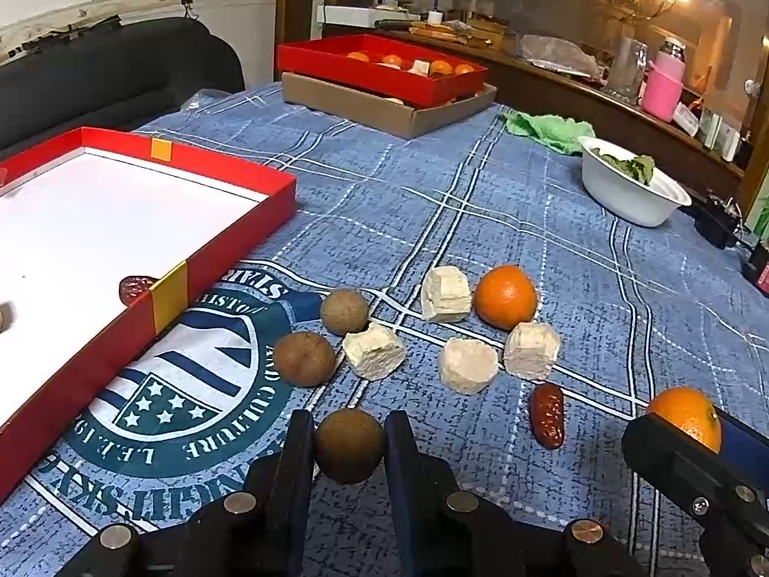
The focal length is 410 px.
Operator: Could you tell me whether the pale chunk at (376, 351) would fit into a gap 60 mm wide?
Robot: Yes.
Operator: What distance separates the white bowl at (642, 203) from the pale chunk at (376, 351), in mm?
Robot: Approximately 351 mm.
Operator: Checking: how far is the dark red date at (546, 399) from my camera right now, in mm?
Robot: Approximately 165 mm.
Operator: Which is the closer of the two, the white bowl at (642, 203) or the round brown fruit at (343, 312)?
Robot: The round brown fruit.
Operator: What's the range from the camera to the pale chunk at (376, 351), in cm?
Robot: Approximately 17.0 cm.
